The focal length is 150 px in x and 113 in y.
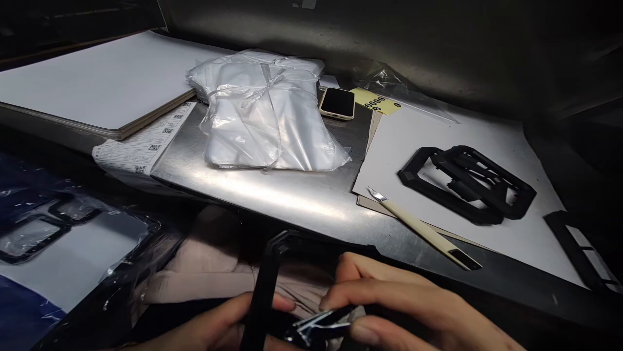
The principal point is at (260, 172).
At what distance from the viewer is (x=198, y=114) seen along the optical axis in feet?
0.982

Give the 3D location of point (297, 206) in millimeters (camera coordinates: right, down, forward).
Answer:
(50, 61, 206)

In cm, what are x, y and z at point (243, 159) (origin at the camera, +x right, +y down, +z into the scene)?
(-2.5, -2.5, 22.5)

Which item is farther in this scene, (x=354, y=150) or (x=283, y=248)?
(x=354, y=150)

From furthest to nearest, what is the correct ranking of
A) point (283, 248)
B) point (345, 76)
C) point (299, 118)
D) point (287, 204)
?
point (345, 76) → point (299, 118) → point (287, 204) → point (283, 248)

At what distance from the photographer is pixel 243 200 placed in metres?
0.204

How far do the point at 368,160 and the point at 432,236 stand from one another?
156mm

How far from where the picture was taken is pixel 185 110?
0.303 metres

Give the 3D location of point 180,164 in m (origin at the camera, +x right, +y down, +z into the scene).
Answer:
(-0.120, -0.015, 0.229)

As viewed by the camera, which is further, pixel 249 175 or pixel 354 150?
pixel 354 150

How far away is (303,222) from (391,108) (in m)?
0.433

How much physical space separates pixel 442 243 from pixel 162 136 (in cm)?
43.6

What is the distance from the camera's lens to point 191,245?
1.277 feet

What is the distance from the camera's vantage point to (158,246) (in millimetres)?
318

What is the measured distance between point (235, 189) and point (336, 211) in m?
0.142

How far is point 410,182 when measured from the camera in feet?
0.770

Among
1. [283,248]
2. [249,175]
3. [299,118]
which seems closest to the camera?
[283,248]

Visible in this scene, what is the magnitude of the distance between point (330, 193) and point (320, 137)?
0.127 m

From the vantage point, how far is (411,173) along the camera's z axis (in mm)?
239

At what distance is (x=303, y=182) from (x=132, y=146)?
26.7 cm

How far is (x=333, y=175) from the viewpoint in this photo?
244 mm

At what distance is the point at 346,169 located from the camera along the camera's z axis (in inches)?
9.93
